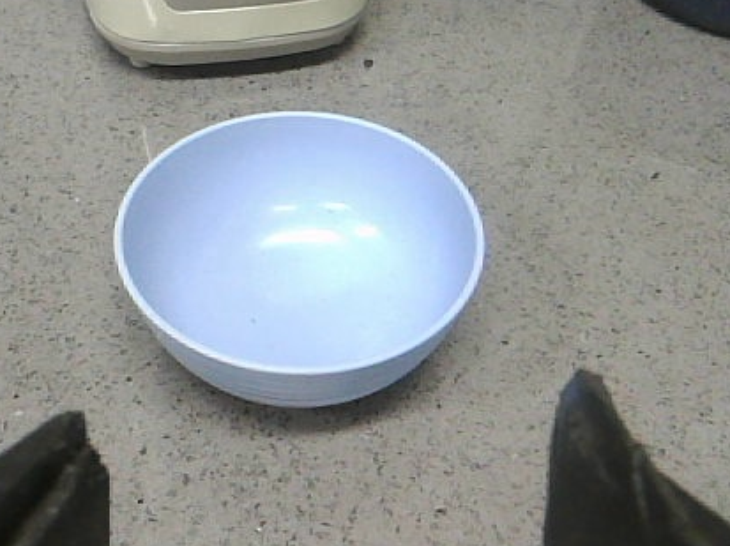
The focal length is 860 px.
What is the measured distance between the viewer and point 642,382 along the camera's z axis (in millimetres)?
344

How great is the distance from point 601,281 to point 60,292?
0.756ft

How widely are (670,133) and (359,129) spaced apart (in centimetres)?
18.6

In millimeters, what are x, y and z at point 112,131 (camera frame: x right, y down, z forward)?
(-126, -70, 431)

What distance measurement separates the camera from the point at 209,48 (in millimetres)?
443

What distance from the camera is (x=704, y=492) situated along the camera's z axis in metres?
0.312

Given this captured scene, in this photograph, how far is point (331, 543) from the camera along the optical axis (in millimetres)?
291

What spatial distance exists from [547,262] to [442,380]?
0.083m

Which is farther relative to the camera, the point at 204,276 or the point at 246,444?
the point at 204,276

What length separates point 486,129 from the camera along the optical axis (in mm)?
449

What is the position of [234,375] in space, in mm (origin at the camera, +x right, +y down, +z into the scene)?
(-42, 33, 278)

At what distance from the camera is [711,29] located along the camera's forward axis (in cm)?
52.3

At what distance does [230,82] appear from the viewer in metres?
0.464

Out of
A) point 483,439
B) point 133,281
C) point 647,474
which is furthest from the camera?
point 483,439

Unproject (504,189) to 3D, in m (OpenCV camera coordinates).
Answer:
(0.067, -0.040, 0.418)

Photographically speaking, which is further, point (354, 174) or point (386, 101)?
point (386, 101)

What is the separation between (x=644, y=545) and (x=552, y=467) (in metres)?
0.021

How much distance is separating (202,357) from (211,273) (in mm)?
81

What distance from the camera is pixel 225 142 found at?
354 millimetres

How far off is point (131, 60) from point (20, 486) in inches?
16.14

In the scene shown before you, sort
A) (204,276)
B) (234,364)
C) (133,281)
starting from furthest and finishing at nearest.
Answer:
(204,276), (133,281), (234,364)

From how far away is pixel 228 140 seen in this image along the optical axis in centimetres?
35.4

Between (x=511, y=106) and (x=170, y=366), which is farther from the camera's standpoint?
(x=511, y=106)
